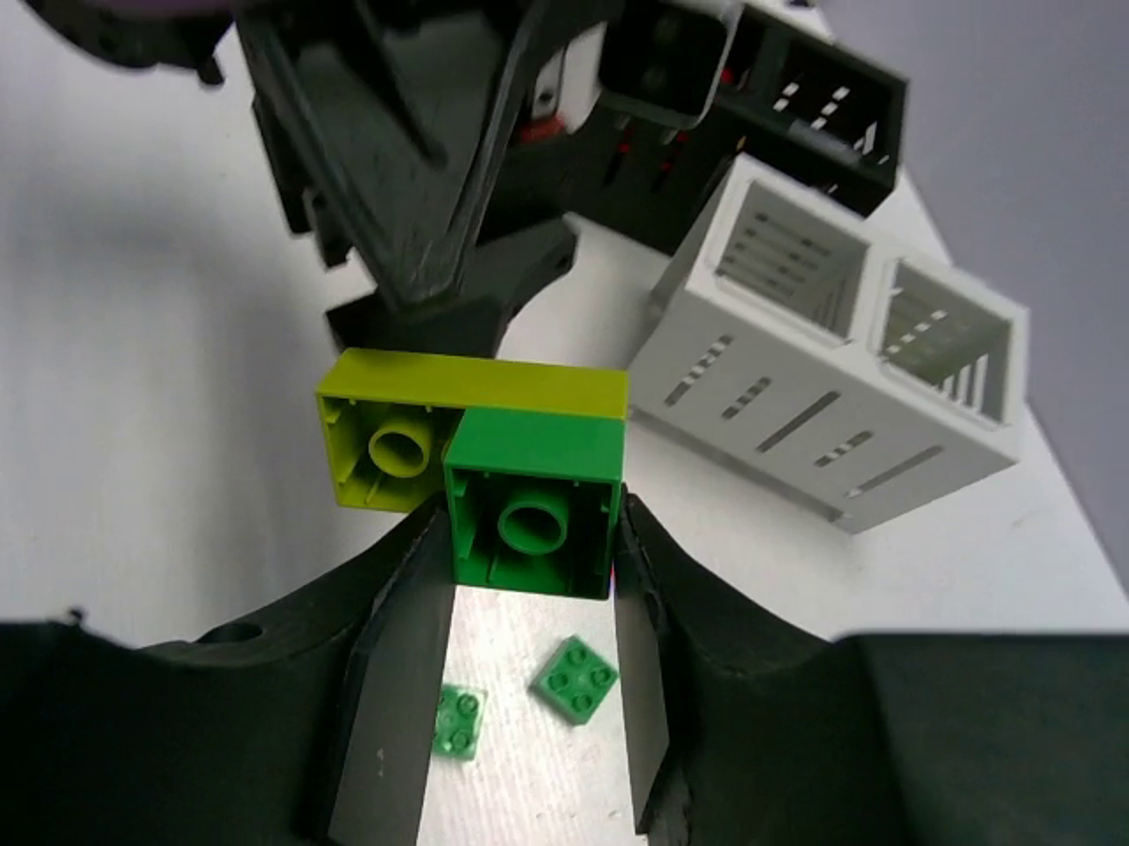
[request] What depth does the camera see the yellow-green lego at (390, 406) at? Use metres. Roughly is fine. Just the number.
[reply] 0.15
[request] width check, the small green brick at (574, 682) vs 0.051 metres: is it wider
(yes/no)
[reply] No.
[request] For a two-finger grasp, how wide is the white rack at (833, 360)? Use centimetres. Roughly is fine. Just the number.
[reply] 15
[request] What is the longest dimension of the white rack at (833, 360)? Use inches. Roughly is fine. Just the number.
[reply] 9
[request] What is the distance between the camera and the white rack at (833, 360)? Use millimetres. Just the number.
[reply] 333
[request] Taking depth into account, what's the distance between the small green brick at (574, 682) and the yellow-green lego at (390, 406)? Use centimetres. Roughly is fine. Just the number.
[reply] 25
